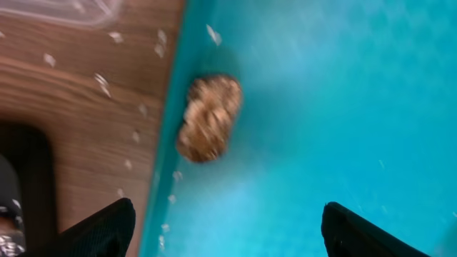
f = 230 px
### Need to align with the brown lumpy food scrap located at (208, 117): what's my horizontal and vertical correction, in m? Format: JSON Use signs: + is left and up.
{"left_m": 0.014, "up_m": 0.010}

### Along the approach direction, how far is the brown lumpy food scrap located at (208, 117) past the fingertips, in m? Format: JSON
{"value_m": 0.075}

